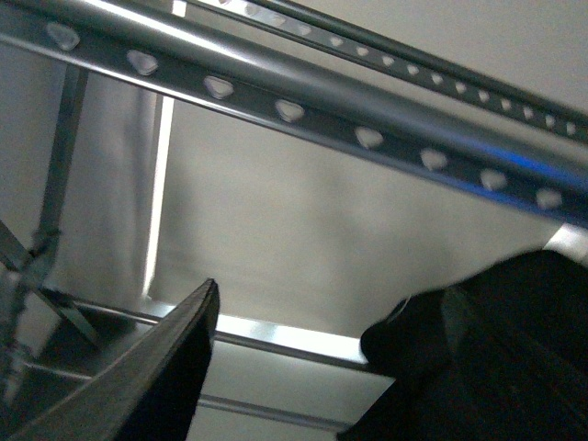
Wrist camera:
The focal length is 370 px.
pixel 57,304 depth: 88.4 centimeters.
rail (x, y): 295,112
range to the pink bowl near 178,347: Not visible.
